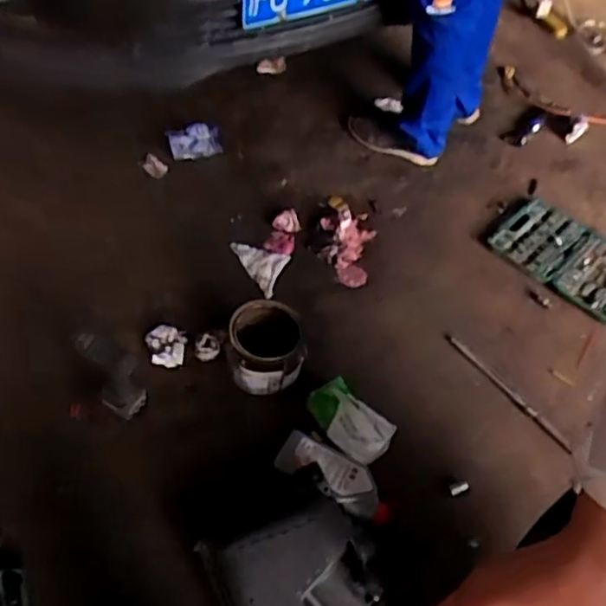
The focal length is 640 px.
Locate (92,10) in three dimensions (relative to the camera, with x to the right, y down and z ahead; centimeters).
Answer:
(-46.4, -64.4, 140.3)

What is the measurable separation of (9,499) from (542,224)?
142.9 cm

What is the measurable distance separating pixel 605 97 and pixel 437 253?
99.3cm

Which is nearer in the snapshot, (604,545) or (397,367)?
(604,545)

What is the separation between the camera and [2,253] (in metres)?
1.622

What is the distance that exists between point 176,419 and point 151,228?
565 millimetres

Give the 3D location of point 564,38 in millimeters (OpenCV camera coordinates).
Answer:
(969, -982, 2365)

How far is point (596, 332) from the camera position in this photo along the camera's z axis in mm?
1500

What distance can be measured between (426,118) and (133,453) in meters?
1.154

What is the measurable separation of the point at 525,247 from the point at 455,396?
0.499 metres

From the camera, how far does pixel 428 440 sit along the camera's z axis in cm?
134.3

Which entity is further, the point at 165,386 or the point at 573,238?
the point at 573,238

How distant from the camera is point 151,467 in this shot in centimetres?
129.3

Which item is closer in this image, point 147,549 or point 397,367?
point 147,549

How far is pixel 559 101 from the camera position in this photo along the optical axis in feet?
6.785

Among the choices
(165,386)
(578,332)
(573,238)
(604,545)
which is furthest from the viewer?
(573,238)

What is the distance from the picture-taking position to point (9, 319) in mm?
1399

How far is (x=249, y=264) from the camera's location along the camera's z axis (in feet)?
5.284

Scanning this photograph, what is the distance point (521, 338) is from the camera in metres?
1.500

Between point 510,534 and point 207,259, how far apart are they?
0.984m

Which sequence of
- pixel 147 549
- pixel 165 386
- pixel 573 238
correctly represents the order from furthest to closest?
pixel 573 238 → pixel 165 386 → pixel 147 549

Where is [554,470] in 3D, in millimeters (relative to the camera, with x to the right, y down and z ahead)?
(504, 336, 1277)

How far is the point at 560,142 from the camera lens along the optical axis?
1918 millimetres
